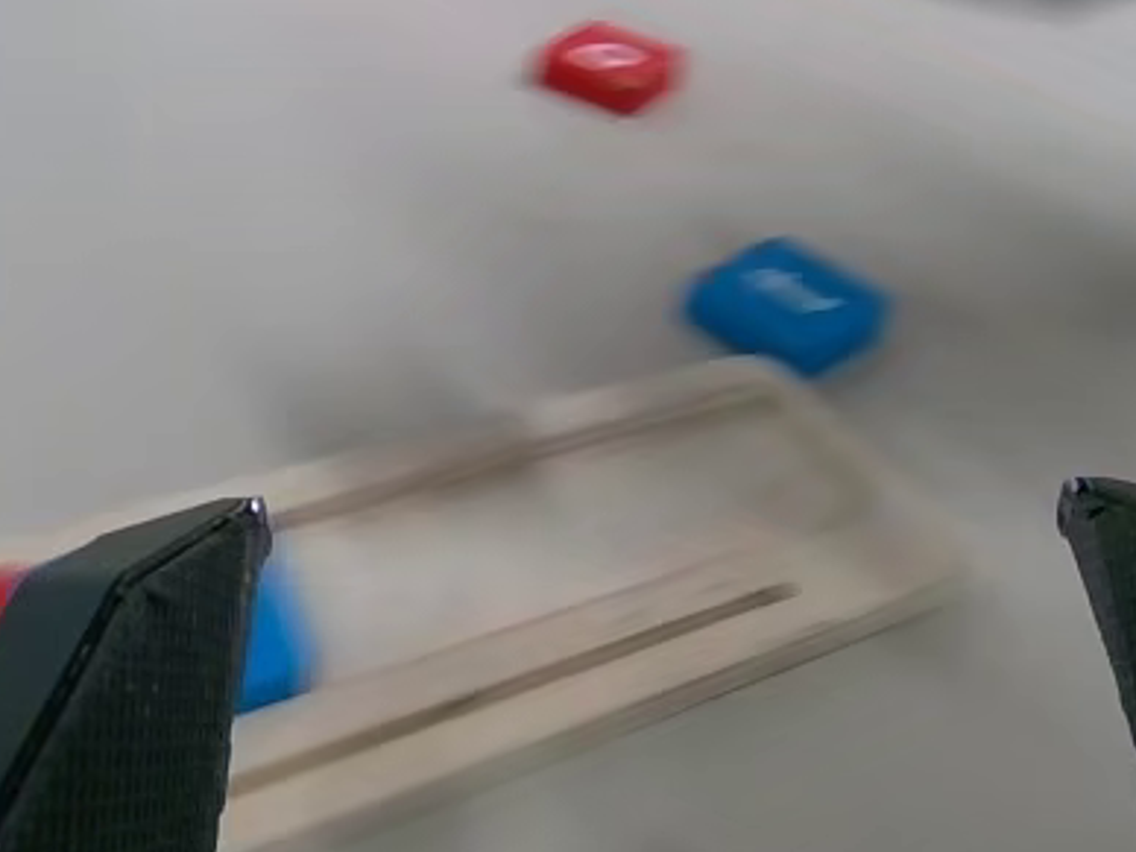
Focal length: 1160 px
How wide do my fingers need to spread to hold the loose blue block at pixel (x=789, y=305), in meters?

0.035 m.

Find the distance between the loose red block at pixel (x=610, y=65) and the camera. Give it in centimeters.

29.5 cm.

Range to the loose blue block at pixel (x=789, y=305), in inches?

8.8 in.

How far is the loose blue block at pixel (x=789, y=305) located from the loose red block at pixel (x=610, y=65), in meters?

0.107 m.

